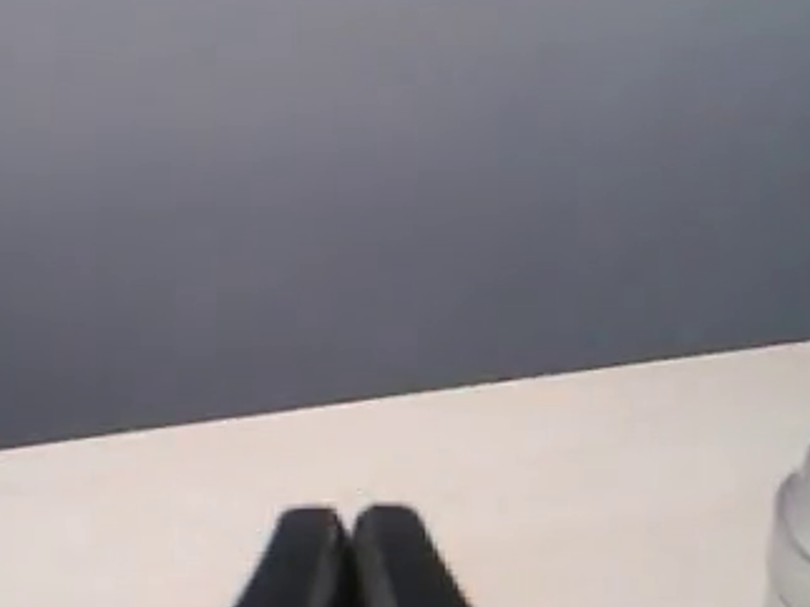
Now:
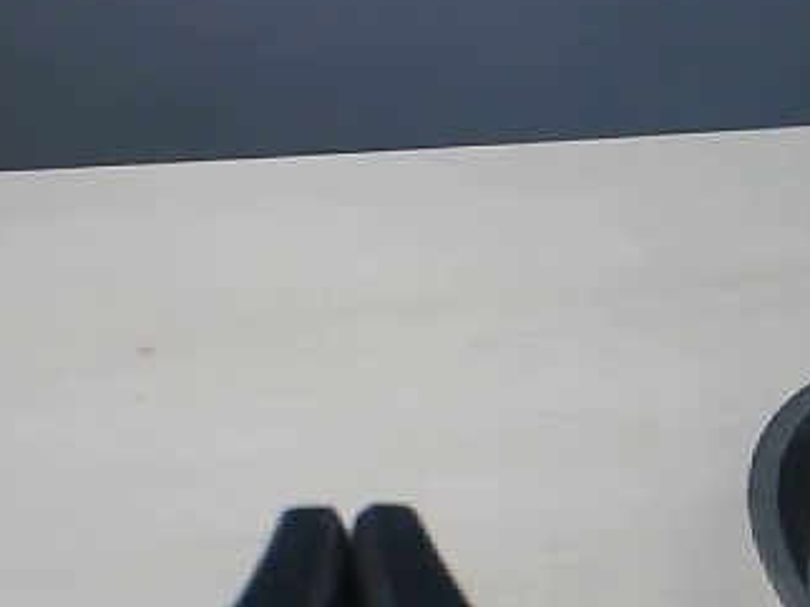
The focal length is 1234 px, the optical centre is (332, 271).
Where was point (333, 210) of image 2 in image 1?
[36, 515]
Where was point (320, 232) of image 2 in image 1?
[22, 546]
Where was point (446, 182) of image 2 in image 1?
[154, 471]
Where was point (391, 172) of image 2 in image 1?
[98, 463]
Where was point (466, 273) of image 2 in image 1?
[171, 585]
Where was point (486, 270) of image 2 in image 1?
[192, 579]
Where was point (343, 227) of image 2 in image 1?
[46, 537]
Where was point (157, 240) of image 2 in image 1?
out of view
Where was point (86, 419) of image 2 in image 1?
out of view
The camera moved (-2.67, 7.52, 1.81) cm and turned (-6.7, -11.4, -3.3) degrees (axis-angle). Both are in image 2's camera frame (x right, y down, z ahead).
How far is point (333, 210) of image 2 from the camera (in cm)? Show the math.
Match in image 1: (36, 515)
Lens distortion: small
Corrected for the turn = (36, 515) rotated by (6.7, 11.4, 3.3) degrees = (281, 353)
Parallax in y = 353 - 210 = 143 px
Pixels from centre = 353 - 271 = 82 px
Depth = (focal length * move down - pixels from centre * move ahead) / parallax = (1234 * 7.52 - 82 * 1.81) / 143 = (9279.68 - 148.42) / 143 = 9131.26 / 143 = 63.9 cm
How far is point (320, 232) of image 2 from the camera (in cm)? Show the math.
Match in image 1: (22, 546)
Lens distortion: small
Corrected for the turn = (22, 546) rotated by (6.7, 11.4, 3.3) degrees = (267, 381)
Parallax in y = 381 - 232 = 149 px
Pixels from centre = 381 - 271 = 110 px
Depth = (focal length * move down - pixels from centre * move ahead) / parallax = (1234 * 7.52 - 110 * 1.81) / 149 = (9279.68 - 199.1) / 149 = 9080.58 / 149 = 60.9 cm
